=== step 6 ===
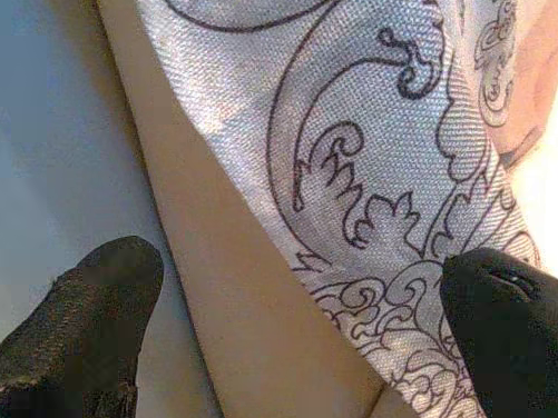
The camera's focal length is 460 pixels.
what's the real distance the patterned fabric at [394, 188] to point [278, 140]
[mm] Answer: 35 millimetres
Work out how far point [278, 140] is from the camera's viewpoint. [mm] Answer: 121 millimetres
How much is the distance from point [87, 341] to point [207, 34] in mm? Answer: 76 millimetres
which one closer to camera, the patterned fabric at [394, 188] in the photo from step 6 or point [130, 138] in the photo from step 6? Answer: the patterned fabric at [394, 188] in the photo from step 6
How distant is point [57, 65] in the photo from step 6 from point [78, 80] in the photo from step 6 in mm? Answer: 12 millimetres
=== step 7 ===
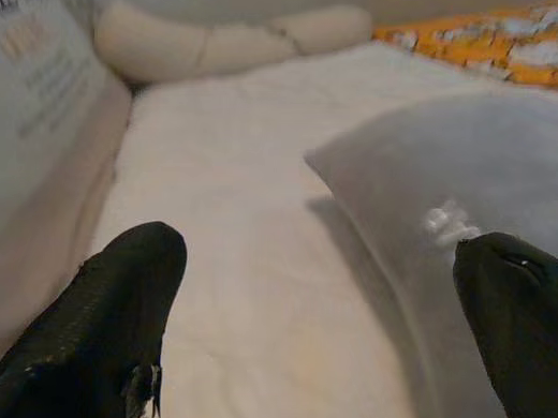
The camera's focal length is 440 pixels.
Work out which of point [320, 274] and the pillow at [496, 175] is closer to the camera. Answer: the pillow at [496, 175]
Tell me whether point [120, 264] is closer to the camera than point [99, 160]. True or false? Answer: true
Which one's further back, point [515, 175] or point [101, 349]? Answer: point [515, 175]
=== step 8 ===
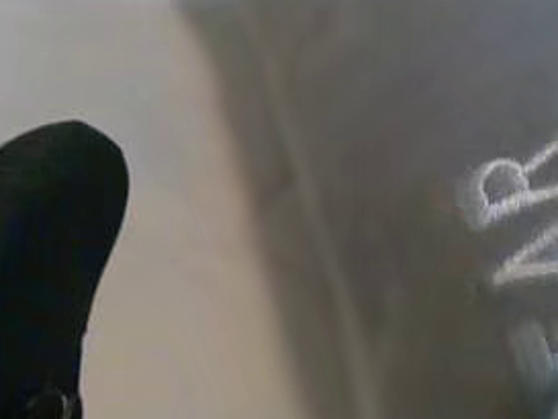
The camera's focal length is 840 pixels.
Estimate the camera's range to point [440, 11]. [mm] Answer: 205 millimetres
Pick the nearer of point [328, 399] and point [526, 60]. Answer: point [526, 60]
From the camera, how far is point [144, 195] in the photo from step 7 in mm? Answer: 610 millimetres
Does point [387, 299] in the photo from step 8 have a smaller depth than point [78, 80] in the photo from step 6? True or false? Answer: true
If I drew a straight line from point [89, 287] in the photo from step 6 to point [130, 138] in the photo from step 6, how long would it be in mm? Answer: 200 millimetres
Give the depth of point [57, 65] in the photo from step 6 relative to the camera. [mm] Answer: 216 millimetres
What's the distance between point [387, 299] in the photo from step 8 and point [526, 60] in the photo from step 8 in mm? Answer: 62 millimetres
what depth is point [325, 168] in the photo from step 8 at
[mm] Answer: 221 millimetres
